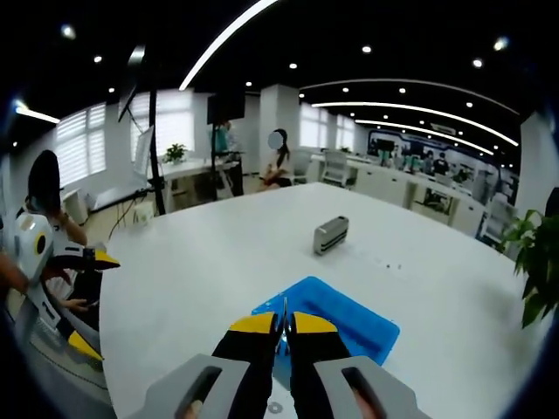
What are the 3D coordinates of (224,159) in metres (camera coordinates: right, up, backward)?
(-0.766, 0.862, -2.315)

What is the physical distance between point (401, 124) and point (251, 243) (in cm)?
631.4

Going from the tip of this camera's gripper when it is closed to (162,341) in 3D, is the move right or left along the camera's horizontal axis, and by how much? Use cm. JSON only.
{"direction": "left", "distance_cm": 18.3}

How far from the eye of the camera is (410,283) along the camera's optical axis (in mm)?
323

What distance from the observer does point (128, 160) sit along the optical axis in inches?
119.00

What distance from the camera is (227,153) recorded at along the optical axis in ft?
5.570

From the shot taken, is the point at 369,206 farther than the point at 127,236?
Yes

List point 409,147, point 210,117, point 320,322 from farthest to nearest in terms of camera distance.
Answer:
point 409,147
point 210,117
point 320,322

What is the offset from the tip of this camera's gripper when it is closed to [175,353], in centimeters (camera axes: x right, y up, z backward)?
(-15.5, -12.3, -5.5)

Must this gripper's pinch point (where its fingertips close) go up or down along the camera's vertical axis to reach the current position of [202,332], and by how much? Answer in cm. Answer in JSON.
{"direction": "down", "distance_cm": 10.3}

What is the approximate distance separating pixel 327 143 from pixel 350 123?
50.14 inches

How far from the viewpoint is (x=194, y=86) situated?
3250 millimetres

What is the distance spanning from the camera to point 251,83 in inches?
137.13

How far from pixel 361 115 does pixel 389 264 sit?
6.728 m

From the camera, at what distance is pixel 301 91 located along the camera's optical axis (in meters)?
4.146

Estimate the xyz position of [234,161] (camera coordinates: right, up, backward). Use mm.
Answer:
(-633, 822, -2336)

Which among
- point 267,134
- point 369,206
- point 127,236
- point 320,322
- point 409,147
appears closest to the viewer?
point 320,322

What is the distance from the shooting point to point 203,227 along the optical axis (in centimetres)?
54.2

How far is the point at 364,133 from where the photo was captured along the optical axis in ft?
19.086

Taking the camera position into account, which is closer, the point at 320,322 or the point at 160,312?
the point at 320,322

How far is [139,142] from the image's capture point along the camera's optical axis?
0.652 meters

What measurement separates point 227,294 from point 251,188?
12.579 ft

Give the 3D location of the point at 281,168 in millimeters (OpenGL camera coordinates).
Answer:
(0, 700, -2323)

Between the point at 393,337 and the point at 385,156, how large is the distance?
575.8cm

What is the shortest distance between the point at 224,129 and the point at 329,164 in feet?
6.236

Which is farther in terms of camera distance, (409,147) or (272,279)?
(409,147)

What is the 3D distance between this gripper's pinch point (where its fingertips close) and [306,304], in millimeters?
182
